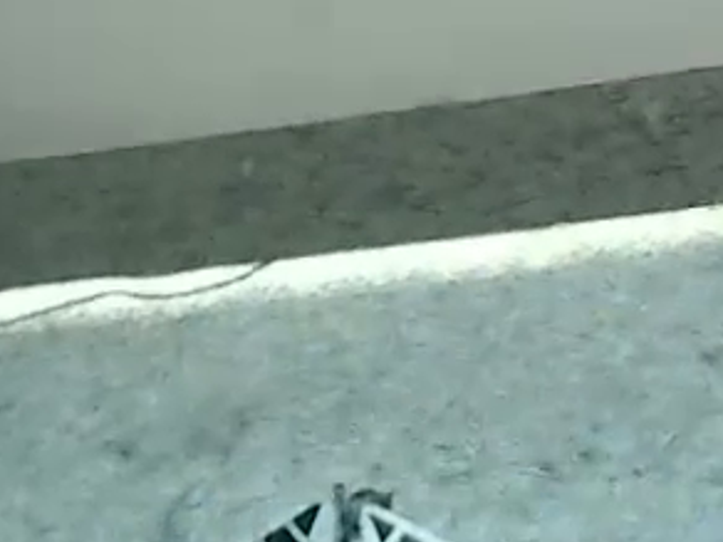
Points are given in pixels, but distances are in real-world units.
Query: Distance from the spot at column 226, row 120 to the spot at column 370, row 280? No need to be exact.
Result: 13 centimeters.
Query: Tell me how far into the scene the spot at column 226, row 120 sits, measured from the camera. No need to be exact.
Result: 51 centimeters.
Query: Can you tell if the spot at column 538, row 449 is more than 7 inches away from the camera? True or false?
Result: True.
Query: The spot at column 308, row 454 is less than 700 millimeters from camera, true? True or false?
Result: True.
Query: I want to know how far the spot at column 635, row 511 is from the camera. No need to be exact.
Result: 33 centimeters.
